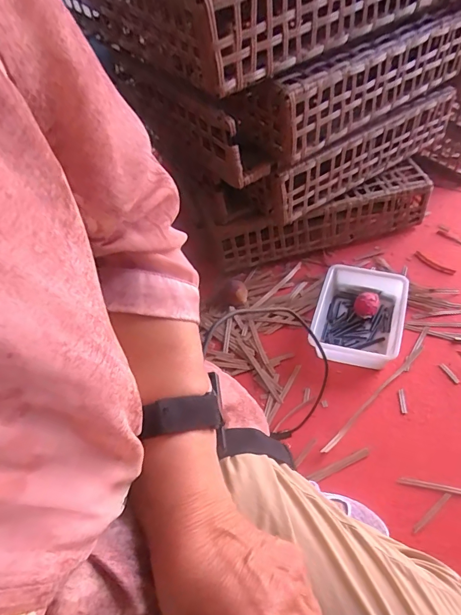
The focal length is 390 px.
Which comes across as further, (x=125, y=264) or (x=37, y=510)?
(x=125, y=264)

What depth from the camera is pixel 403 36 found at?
86.9 centimetres

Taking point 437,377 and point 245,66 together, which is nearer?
point 245,66

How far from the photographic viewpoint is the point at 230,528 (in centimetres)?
23.6

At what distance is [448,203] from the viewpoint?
1.20m

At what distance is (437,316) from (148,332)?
0.89 meters

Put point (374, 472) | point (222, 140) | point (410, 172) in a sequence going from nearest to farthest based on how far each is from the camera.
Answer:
point (374, 472)
point (222, 140)
point (410, 172)

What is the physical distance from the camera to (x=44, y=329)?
16.7cm

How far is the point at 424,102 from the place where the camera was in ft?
3.33

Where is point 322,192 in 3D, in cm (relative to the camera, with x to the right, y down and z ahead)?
(23.9, -26.4, 99.6)

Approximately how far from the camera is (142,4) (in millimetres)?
764

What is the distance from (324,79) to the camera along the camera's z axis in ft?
2.67

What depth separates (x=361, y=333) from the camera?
3.086ft

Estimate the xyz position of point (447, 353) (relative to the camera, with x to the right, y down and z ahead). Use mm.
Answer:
(532, 114, 867)

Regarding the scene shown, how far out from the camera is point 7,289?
0.16 metres

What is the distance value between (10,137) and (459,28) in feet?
3.80

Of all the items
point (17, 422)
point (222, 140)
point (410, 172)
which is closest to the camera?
point (17, 422)

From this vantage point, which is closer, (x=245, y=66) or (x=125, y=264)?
(x=125, y=264)

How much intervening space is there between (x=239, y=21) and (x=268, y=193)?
0.32 meters

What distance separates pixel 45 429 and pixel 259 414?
0.30m

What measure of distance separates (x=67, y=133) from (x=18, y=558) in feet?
0.61

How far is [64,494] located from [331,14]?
869 mm

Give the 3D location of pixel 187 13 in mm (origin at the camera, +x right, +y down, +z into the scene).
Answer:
(-44, -406, 678)
